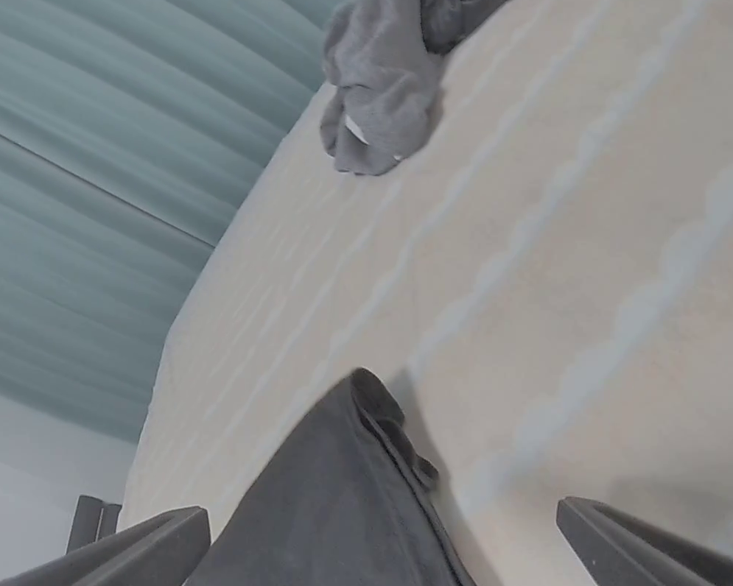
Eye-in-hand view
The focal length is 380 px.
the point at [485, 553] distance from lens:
120 mm
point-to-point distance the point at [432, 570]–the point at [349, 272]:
231 mm
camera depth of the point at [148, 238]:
1564 mm
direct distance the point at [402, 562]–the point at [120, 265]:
1886 mm
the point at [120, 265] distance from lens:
1599 mm
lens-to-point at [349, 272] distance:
314 mm
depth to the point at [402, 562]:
131 mm
